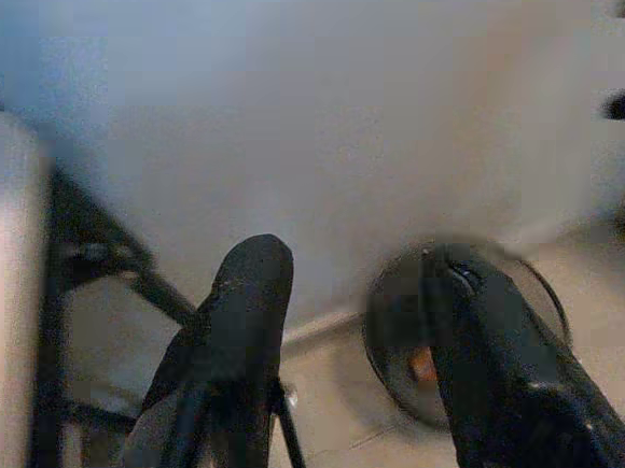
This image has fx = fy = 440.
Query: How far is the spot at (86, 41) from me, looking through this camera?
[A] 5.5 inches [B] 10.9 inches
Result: [B]
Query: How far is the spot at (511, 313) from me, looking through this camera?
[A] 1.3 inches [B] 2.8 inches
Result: [B]
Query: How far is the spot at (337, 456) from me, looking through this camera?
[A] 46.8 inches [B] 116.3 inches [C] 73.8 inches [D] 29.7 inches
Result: [D]
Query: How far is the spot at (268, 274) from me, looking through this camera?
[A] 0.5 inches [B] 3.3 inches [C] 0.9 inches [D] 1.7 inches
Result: [B]
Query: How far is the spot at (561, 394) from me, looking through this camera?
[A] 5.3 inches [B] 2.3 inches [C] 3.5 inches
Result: [B]
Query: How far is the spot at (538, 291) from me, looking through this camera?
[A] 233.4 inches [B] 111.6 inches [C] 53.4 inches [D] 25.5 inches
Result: [D]
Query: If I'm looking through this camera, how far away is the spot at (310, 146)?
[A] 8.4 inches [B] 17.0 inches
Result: [B]
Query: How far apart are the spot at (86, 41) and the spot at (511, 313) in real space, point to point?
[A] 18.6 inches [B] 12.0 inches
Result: [B]
